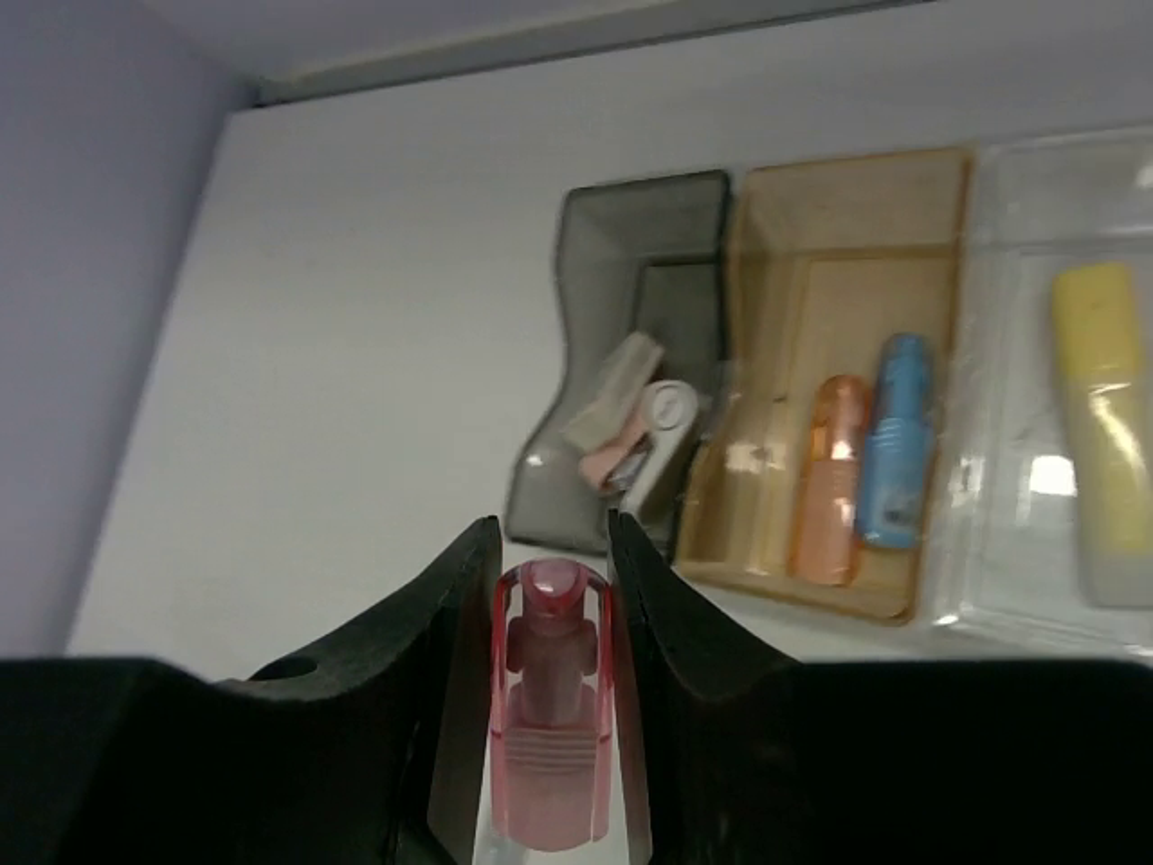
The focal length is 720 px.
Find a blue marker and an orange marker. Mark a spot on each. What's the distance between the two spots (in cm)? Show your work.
Blue marker: pixel (898, 446), depth ≈ 26.9 cm
Orange marker: pixel (822, 557), depth ≈ 27.8 cm
Difference across the image ≈ 5.1 cm
Depth difference = 27.8 - 26.9 = 0.9 cm
Distance = √(difference across the image² + depth difference²) = √(5.1² + 0.9²) = 5.2 cm
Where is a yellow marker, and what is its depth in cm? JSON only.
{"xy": [1094, 305], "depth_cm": 24.3}
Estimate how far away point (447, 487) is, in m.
0.405
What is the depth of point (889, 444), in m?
0.270
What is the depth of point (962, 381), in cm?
27.5
